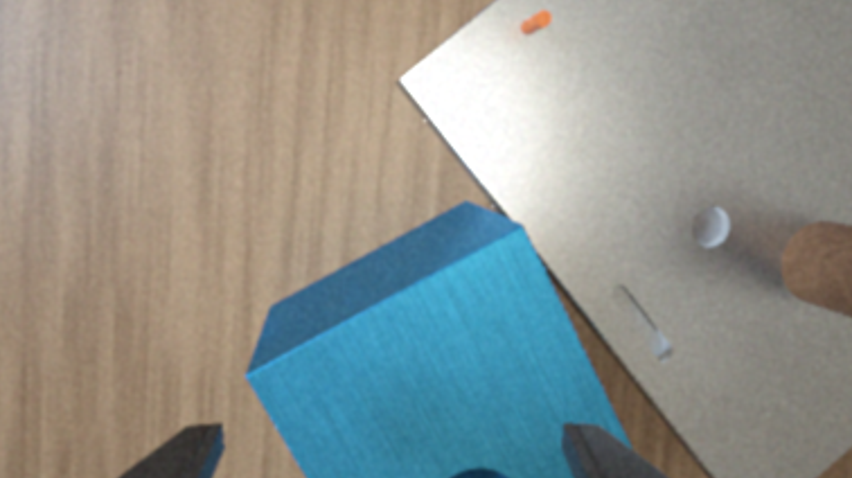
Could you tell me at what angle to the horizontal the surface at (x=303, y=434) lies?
~0 deg
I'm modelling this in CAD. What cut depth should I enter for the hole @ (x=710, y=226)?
~0.004 m
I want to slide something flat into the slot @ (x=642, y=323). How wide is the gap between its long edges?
~0.006 m
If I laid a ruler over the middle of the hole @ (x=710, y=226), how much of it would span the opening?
~0.014 m
